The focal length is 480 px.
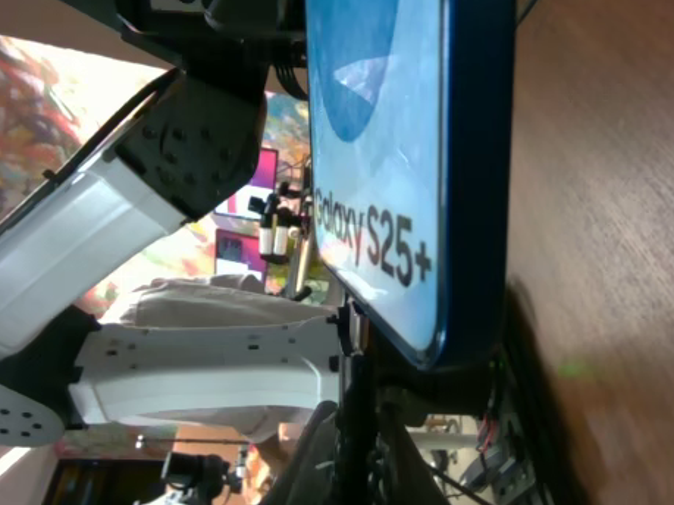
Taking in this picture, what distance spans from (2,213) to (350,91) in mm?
3671

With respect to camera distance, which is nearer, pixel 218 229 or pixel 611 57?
pixel 611 57

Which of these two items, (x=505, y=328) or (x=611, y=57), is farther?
(x=505, y=328)

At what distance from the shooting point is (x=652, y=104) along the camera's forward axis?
30.1 cm

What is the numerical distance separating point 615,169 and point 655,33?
9.2cm

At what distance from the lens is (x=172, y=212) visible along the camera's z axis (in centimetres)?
26.5

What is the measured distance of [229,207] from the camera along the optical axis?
2568mm

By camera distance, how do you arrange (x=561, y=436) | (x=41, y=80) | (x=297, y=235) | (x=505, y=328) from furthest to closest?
1. (x=41, y=80)
2. (x=297, y=235)
3. (x=505, y=328)
4. (x=561, y=436)

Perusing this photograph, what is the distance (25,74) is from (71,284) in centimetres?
280.7

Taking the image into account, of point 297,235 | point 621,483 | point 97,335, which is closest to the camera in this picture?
point 621,483

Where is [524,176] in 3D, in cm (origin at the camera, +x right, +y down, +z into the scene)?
(18.2, -7.3, 44.8)

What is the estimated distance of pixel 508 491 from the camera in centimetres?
36.5

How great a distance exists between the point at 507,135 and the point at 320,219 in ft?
0.227

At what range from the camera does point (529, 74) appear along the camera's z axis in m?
0.460

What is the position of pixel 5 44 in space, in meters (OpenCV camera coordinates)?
(-1.628, -1.023, 2.433)

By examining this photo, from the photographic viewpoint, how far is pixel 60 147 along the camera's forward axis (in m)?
2.802

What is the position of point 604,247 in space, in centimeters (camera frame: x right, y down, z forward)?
(19.3, -0.4, 33.2)

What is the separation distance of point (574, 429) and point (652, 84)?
249 millimetres

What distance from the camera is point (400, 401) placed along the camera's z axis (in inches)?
14.97

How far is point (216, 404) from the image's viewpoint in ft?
1.221

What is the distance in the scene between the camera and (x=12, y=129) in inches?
107.67

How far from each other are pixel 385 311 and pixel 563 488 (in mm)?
350
